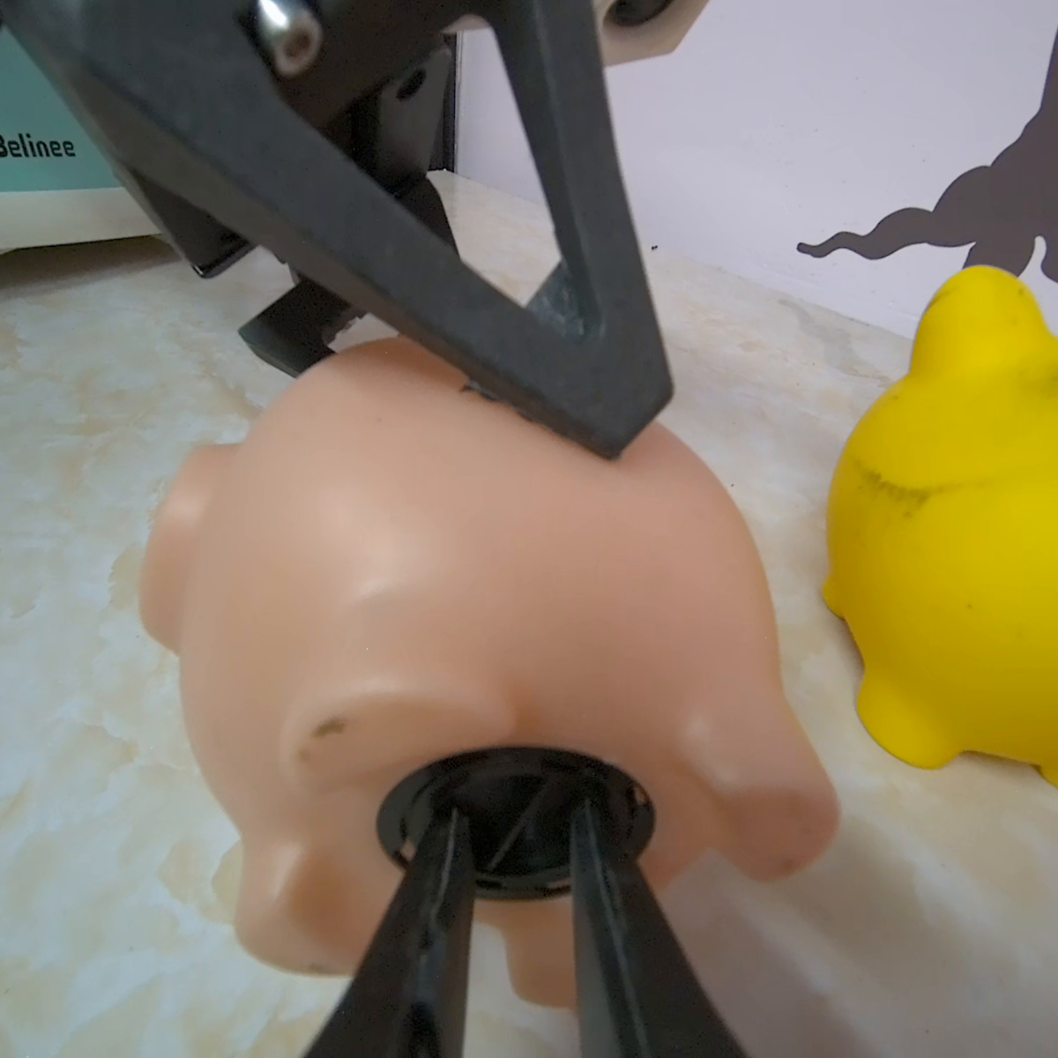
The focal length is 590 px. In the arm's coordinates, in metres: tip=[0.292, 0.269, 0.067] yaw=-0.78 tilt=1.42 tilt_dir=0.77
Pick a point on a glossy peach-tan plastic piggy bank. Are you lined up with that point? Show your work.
Glossy peach-tan plastic piggy bank: pixel (458, 587)
Where the gripper would land if lowered straight down: (524, 847)
Offset right in the image ≈ -0.013 m
Offset up in the image ≈ 0.010 m
Image right, in the arm's axes = (cos(yaw), sin(yaw)) = (cos(-0.78), sin(-0.78)) = (0.711, -0.703)
Image up, in the arm's axes = (-sin(yaw), cos(yaw)) = (0.703, 0.711)
Move = offset right × image right + offset up × image up = -0.013 × (0.711, -0.703) + 0.010 × (0.703, 0.711) = (-0.002, 0.016) m
Goal = tip + move = (0.292, 0.269) + (-0.002, 0.016) = (0.290, 0.285) m
Distance to move = √((-0.002)² + 0.016²) = 0.016 m
Lined up (within 0.02 m)? 0.016 < 0.02, so yes
